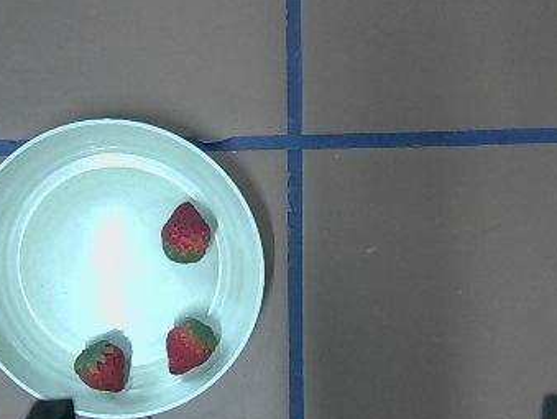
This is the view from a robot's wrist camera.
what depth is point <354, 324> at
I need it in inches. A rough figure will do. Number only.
21

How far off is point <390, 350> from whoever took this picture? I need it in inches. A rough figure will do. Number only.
21

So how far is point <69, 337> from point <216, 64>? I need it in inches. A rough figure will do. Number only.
8

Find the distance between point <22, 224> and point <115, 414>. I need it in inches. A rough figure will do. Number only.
6

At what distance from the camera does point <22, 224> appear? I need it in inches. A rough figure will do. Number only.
20

